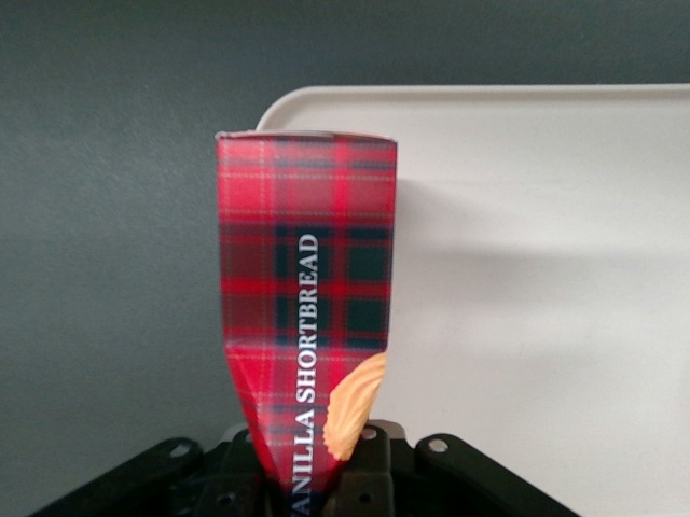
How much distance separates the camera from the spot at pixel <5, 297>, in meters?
0.222 meters
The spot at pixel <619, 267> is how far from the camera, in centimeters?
23.8 centimeters
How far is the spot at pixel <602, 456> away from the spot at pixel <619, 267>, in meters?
0.116 meters
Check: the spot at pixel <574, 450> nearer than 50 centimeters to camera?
yep
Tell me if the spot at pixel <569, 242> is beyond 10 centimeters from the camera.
yep
